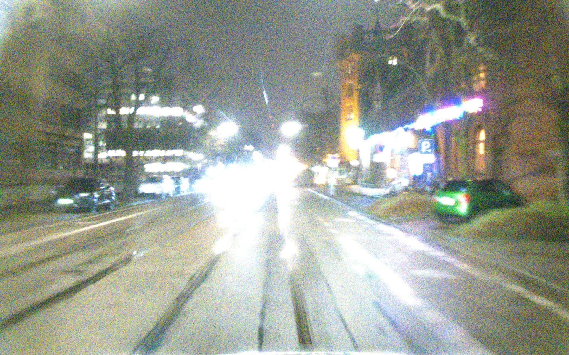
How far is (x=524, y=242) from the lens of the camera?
37.8 feet

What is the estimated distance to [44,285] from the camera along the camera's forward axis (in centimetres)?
709

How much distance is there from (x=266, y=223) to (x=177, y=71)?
1741 cm

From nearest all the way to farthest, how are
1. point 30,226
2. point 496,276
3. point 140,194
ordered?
point 496,276 < point 30,226 < point 140,194

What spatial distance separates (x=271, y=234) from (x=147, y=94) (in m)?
21.2

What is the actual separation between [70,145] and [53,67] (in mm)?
7976

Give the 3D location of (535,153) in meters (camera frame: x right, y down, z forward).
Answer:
(11.76, -0.95, 22.90)

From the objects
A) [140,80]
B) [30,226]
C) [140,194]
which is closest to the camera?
[30,226]

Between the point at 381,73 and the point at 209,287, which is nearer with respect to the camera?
the point at 209,287

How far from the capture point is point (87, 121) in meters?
29.2

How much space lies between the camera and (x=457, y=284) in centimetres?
761

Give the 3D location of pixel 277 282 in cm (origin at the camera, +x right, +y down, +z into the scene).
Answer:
(-18, 159, 737)

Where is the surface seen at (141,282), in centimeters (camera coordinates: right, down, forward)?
(-224, 157, 726)

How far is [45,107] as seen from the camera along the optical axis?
46.4 metres

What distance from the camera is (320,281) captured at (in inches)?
297

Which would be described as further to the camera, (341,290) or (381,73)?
(381,73)

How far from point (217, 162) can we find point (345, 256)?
6369 cm

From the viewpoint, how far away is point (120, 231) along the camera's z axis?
45.8 ft

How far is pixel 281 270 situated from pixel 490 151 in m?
19.1

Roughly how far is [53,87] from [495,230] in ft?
154

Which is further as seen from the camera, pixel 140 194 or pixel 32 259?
pixel 140 194

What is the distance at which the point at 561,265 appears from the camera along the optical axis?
917 centimetres

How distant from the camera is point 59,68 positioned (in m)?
48.9
